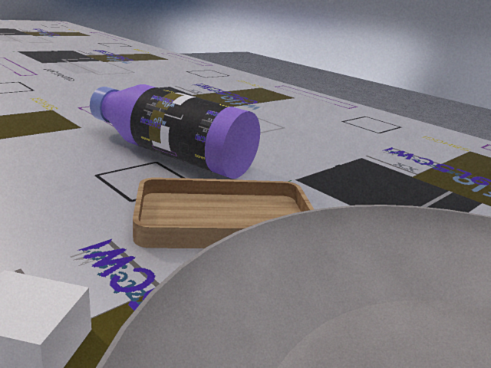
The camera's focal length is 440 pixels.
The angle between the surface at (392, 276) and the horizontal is 27°.
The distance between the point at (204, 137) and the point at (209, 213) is 64 mm.
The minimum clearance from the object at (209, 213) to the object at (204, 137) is 16 mm.
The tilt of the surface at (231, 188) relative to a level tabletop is 90°.
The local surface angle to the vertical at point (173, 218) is 90°.
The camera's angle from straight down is 66°.
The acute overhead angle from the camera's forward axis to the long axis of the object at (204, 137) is 60°.
